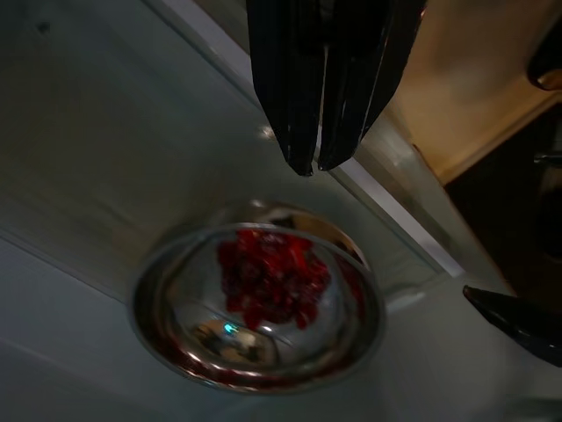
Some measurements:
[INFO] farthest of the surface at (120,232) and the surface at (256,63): surface at (120,232)
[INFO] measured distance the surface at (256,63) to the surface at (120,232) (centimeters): 29.4
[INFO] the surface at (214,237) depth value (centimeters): 26.4
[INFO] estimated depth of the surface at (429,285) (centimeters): 32.0
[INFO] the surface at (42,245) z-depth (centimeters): 31.3
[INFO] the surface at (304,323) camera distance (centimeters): 28.8
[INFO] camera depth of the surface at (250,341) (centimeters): 28.6
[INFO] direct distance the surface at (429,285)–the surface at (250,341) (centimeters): 17.1
